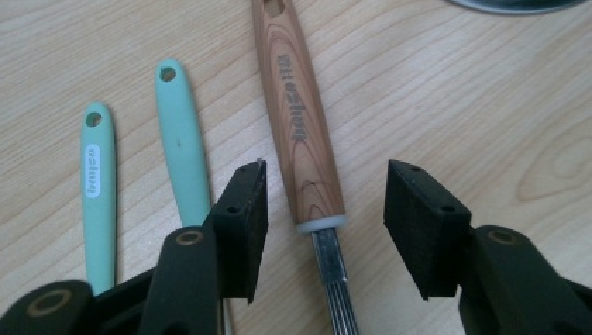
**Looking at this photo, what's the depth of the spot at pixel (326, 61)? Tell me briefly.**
The camera is 14.8 cm from the spot at pixel (326, 61).

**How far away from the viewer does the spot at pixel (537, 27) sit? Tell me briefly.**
Roughly 14.6 cm from the viewpoint.

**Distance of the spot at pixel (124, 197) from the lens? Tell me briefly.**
Around 14.3 cm.

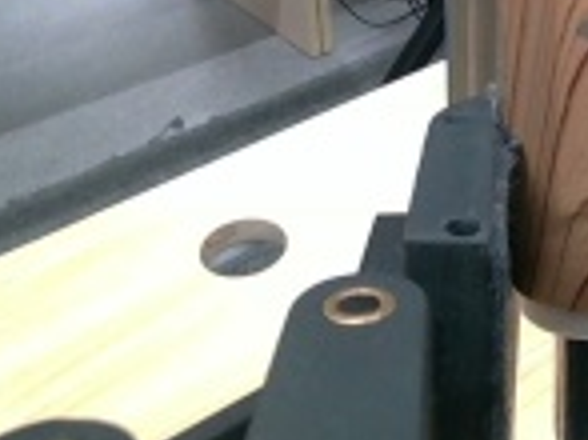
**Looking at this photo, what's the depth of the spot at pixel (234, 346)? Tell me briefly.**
The camera is 47.9 cm from the spot at pixel (234, 346).

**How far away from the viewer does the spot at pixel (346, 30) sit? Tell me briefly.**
Roughly 185.2 cm from the viewpoint.

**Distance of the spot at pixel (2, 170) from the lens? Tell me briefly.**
Around 162.1 cm.

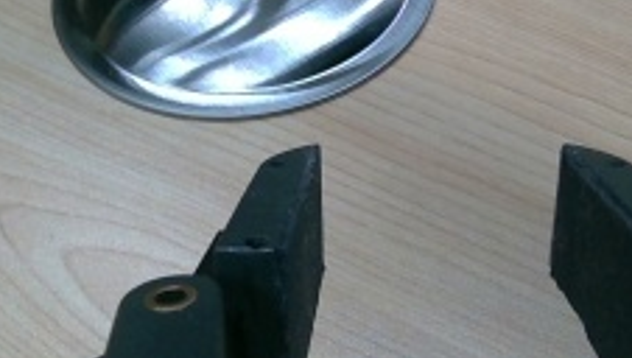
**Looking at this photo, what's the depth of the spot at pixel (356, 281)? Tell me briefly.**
The camera is 16.9 cm from the spot at pixel (356, 281).

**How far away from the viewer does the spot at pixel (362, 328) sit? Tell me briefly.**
Roughly 16.2 cm from the viewpoint.

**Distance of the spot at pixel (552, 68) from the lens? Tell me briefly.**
Around 20.5 cm.

